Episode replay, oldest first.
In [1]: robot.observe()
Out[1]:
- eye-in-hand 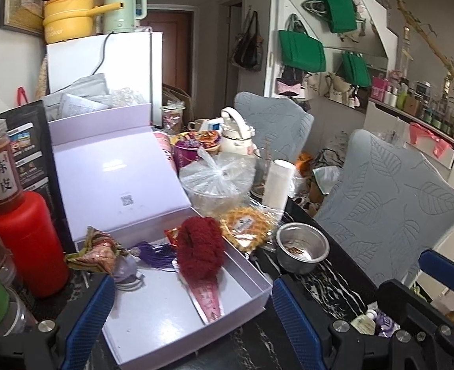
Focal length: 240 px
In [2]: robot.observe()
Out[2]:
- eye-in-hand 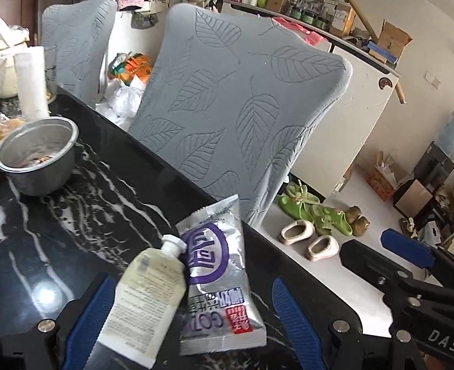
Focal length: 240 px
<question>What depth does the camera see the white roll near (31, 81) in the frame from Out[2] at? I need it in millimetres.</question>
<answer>approx. 235 mm</answer>
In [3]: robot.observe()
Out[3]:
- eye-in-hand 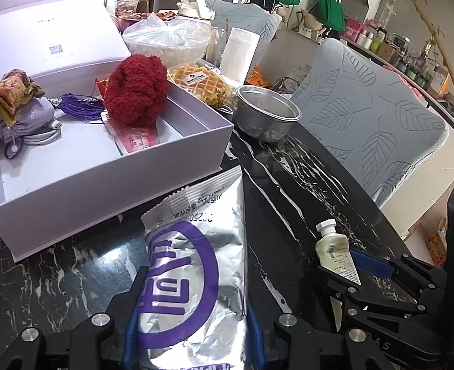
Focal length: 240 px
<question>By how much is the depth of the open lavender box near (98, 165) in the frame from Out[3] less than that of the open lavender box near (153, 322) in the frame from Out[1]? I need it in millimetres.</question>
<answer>140 mm</answer>
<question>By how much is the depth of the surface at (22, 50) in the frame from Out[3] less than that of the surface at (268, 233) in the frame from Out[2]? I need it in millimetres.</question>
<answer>1046 mm</answer>
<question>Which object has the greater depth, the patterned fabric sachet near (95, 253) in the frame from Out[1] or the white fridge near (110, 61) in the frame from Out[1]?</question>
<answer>the white fridge</answer>
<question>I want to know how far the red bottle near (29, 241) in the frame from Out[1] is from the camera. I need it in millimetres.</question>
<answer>approx. 231 mm</answer>
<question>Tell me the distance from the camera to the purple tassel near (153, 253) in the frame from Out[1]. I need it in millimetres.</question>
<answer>approx. 381 mm</answer>
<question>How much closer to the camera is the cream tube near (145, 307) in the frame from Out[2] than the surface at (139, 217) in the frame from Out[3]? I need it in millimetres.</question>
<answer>40 mm</answer>
